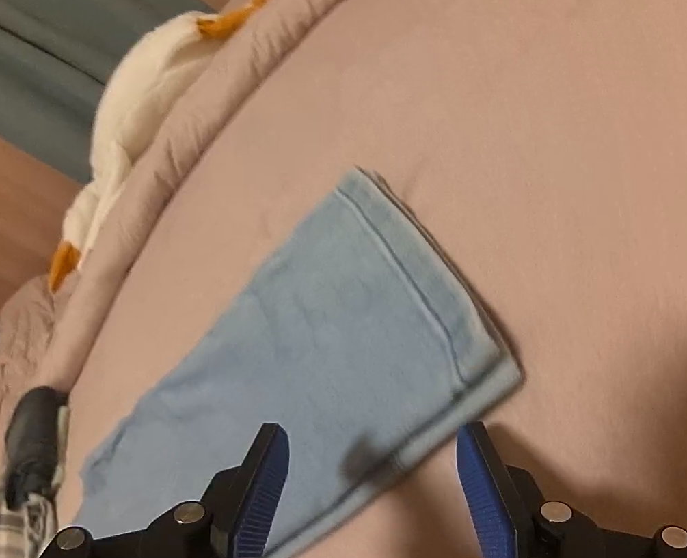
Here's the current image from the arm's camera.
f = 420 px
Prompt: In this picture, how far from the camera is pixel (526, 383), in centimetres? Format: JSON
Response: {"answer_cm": 10.8}

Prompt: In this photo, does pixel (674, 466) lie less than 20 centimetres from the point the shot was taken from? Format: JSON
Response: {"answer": true}

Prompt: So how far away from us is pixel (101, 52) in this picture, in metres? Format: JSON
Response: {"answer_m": 1.126}

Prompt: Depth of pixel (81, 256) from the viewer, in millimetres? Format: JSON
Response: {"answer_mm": 834}

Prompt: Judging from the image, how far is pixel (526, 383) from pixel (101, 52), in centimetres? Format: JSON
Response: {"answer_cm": 158.2}

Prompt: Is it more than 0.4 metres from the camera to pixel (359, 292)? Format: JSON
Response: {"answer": false}

